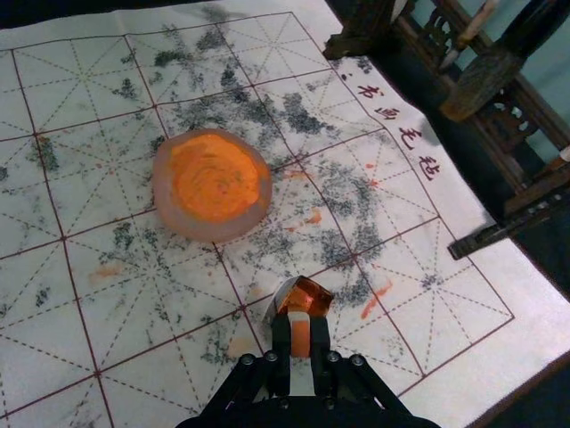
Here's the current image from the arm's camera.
Q: Is point (x=169, y=366) out past 30 cm from the camera? (Y/N)
A: N
Q: What distance is the small block at (x=300, y=337) from the camera at? A rough figure will do. Use a full sentence.
A: The depth of the small block at (x=300, y=337) is 15 cm.
Q: From point (x=117, y=322), how far is the small block at (x=300, y=337)? A rough figure will do. Use a full sentence.
A: The straight-line distance between point (x=117, y=322) and the small block at (x=300, y=337) is 14 cm.
Q: is point (x=411, y=107) nearer to camera compared to point (x=434, y=306)
(Y/N)
A: N
